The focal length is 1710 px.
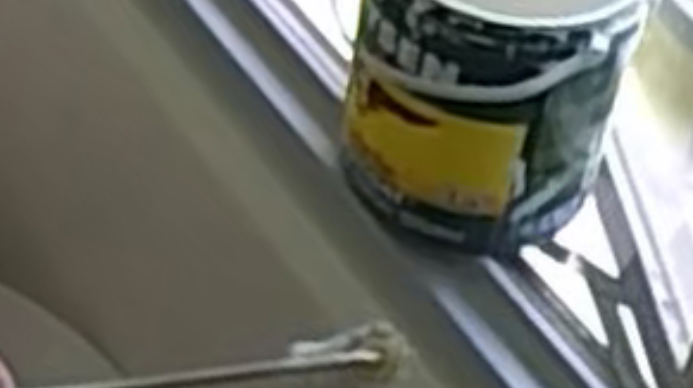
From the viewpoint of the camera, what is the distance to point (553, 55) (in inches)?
37.24

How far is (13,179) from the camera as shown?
1870 millimetres

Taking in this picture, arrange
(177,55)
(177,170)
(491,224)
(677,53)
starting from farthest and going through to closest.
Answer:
(677,53)
(177,170)
(177,55)
(491,224)

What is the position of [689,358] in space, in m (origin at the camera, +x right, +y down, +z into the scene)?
(0.195, 0.093, 1.008)

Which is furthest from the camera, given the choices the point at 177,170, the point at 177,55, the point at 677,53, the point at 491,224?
the point at 677,53

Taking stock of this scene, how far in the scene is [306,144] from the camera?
1.185 meters

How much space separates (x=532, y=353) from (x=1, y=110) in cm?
88.9

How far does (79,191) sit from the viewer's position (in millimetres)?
1837

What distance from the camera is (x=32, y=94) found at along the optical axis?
1747 millimetres

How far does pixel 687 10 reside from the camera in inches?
100.83

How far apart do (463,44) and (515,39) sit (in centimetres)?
2.9

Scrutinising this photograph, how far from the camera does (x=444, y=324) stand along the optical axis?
42.59 inches

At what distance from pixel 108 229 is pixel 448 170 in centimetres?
88.1

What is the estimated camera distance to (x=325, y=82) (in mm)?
1191

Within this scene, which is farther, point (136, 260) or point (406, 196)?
point (136, 260)

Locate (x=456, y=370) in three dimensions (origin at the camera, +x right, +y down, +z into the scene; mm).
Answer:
(67, 109, 1078)

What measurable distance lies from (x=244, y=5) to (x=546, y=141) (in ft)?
0.960

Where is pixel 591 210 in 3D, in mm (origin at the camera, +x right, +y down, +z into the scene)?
(157, 10, 1126)

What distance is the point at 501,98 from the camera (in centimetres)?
96.1

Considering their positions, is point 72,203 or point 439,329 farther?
point 72,203

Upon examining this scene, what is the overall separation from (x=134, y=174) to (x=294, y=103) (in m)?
0.602

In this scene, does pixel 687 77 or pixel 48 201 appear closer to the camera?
pixel 48 201

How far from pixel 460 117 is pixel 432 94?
0.096 feet
